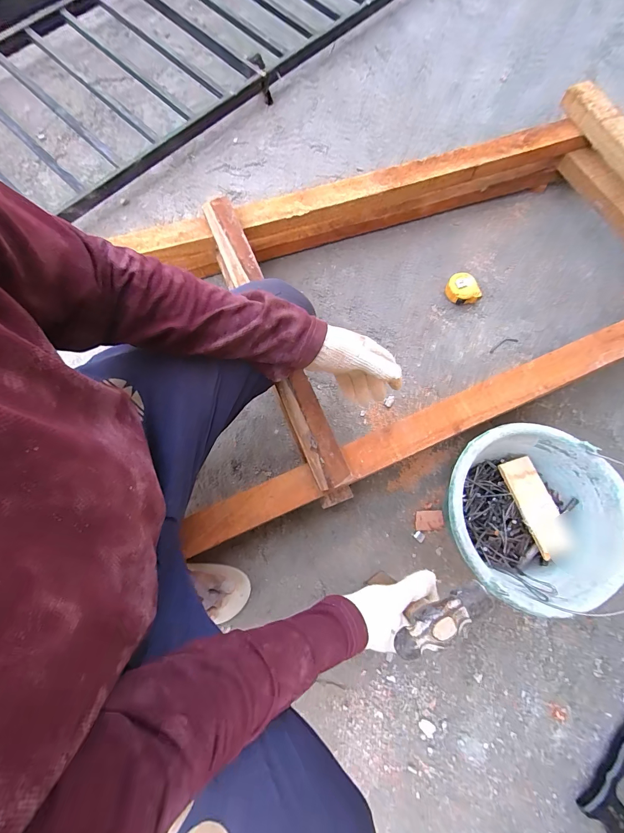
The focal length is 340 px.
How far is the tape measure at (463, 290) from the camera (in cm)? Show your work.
Edge pixels: (444, 291), (481, 291)
Real span ≈ 8.6 cm
Span in pixels = 481 - 444 = 37 px
Depth = focal length * real span / span in pixels = 340 * 8.6 / 37 = 79.0 cm
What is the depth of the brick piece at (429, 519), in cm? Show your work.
Edge pixels: (414, 521), (444, 521)
Real span ≈ 5.7 cm
Span in pixels = 444 - 414 = 30 px
Depth = focal length * real span / span in pixels = 340 * 5.7 / 30 = 64.6 cm
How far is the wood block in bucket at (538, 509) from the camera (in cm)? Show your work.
Edge pixels: (512, 459), (561, 554)
Real span ≈ 17.3 cm
Span in pixels = sqrt((561 - 512)^2 + (554 - 459)^2) = 107 px
Depth = focal length * real span / span in pixels = 340 * 17.3 / 107 = 55.0 cm
